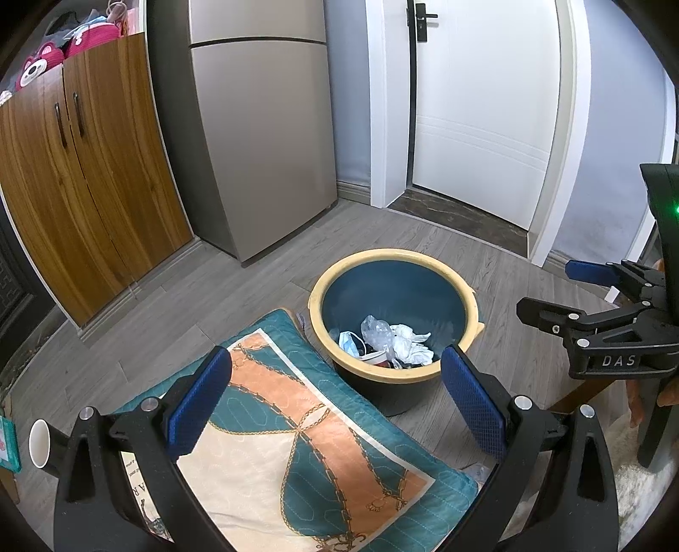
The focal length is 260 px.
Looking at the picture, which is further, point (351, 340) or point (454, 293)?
point (351, 340)

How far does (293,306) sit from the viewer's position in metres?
0.75

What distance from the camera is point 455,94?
2.968ft

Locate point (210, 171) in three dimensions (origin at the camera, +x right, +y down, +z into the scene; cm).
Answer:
(-36.2, -30.9, 64.8)

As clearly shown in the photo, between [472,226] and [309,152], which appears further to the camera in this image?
[472,226]

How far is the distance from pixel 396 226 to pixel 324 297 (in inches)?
28.57

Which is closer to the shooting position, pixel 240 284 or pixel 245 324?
pixel 245 324

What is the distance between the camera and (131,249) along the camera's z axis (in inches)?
27.41

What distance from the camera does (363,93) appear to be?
865 mm

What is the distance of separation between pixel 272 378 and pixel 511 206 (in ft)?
4.09

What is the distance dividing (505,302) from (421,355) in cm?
43.8

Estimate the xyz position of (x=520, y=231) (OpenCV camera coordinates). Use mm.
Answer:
(886, -224, 1008)

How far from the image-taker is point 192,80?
0.45m

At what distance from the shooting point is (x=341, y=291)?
47.0 cm

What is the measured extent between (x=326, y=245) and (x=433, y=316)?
563 mm

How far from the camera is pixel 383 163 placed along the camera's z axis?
102.9 centimetres

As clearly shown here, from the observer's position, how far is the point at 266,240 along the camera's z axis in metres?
0.92

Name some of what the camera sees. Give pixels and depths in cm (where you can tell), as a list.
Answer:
- white cup (39, 442)
- wooden cabinet (85, 191)
- patterned cushion (306, 450): 25.8 cm
- white door (488, 106): 82.9 cm
- fridge (263, 136): 72.1 cm
